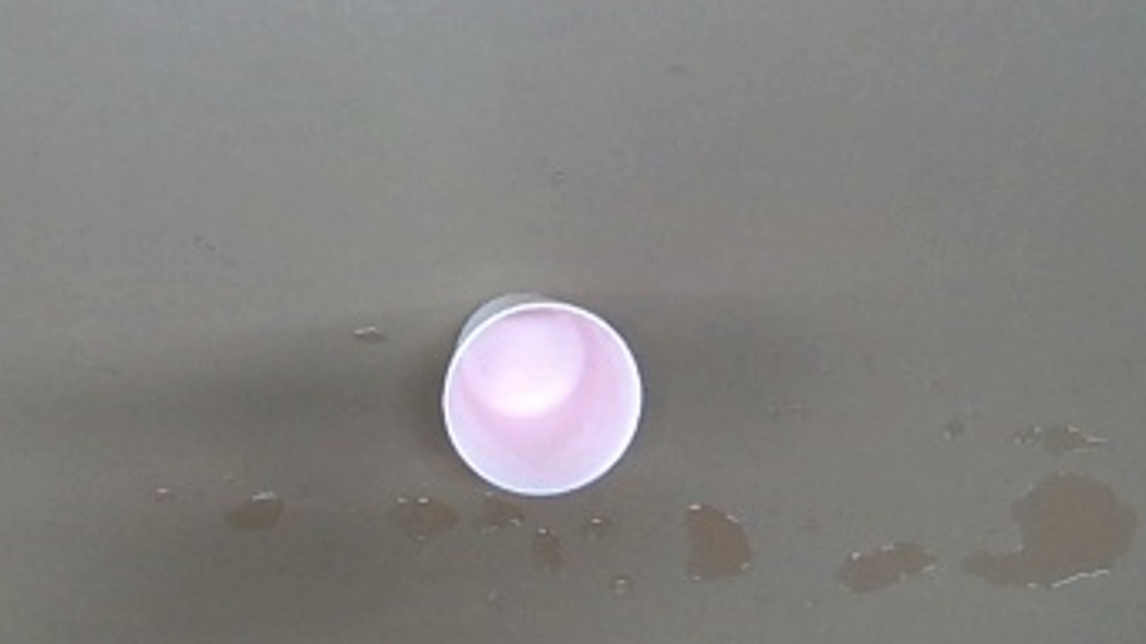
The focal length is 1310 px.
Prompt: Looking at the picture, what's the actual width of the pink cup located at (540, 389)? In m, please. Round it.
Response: Something like 0.08 metres.

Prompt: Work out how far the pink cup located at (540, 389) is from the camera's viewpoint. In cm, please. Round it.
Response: 58 centimetres, roughly.

